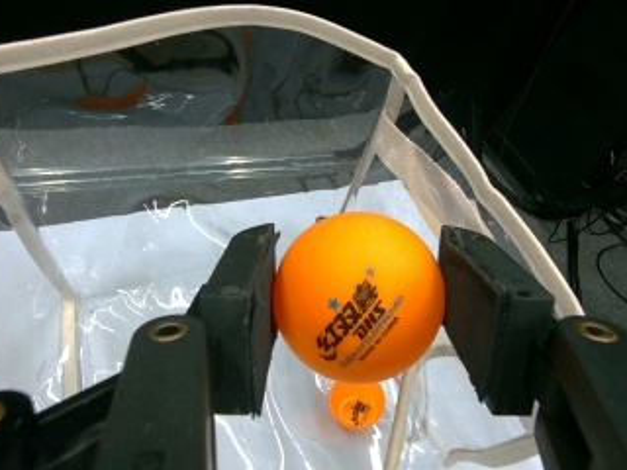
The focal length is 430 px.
The depth of the surface at x=457, y=400 is 34.3 cm.
Of the surface at x=531, y=134 and the surface at x=588, y=51, the camera is closer to the surface at x=588, y=51.
Of the surface at x=108, y=263 and the surface at x=220, y=386, the camera is farther from the surface at x=108, y=263.
